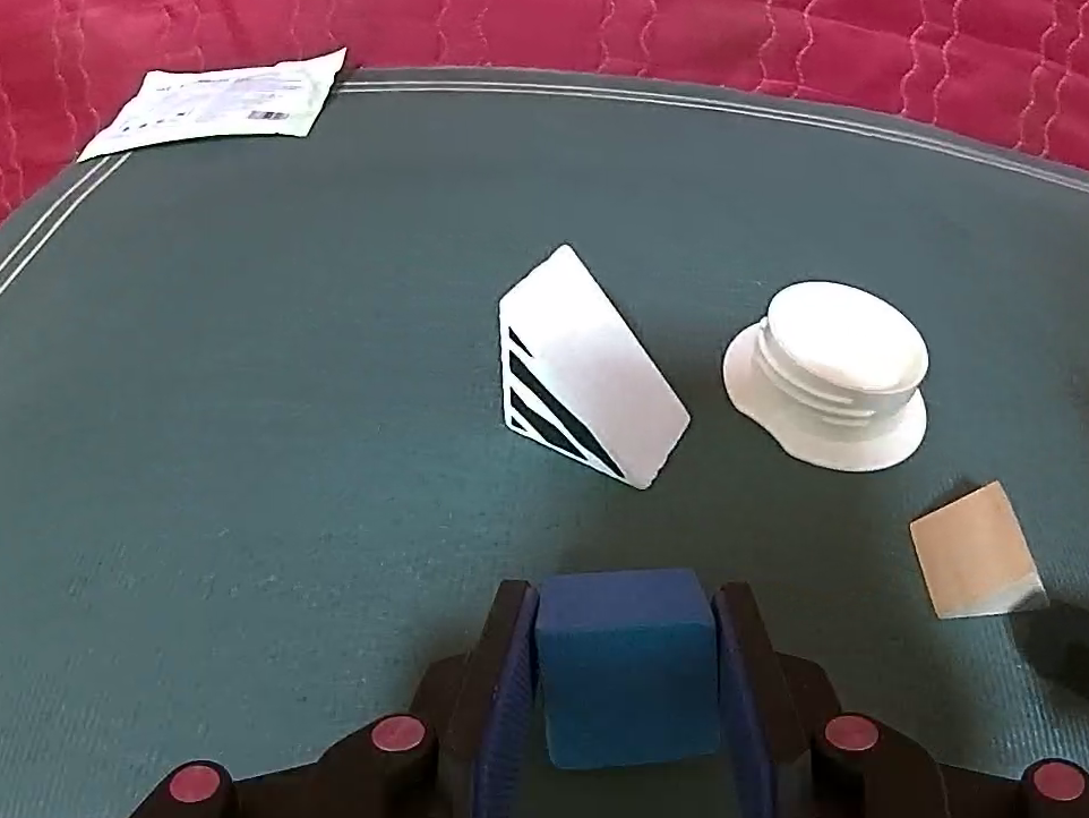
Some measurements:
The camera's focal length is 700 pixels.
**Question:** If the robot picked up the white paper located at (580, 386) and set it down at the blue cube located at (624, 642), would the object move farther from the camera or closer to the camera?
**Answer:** closer

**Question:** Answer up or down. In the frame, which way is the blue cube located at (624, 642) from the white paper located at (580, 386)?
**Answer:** down

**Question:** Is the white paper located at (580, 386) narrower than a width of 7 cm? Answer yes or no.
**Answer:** yes

